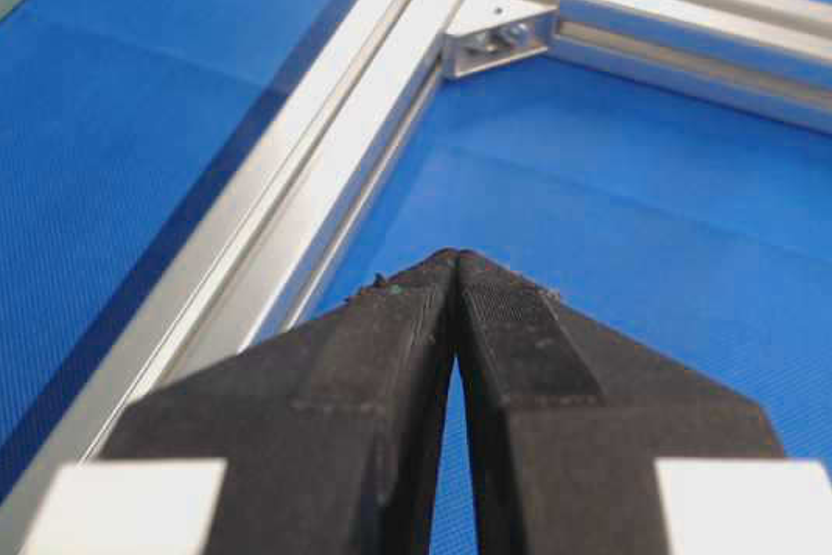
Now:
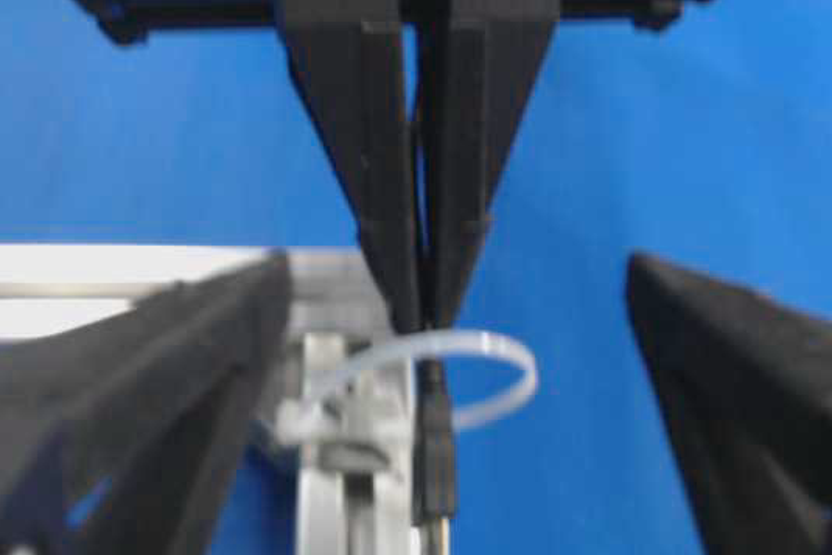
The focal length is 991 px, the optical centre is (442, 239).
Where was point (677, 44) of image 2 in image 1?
out of view
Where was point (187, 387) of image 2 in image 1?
on the gripper
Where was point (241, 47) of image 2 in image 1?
out of view
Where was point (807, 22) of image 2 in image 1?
out of view
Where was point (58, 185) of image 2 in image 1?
out of view
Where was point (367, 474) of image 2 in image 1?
out of view
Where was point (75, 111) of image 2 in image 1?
out of view
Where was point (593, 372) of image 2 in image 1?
out of view
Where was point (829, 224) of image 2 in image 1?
out of view
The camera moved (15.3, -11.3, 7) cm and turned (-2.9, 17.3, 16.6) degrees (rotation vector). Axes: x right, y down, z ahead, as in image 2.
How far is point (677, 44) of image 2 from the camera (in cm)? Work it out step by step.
In image 1: out of view, so can't triangulate
Depth: about 39.7 cm
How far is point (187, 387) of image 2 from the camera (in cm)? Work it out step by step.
In image 1: it moves with the camera, so can't triangulate
Depth: about 10.5 cm
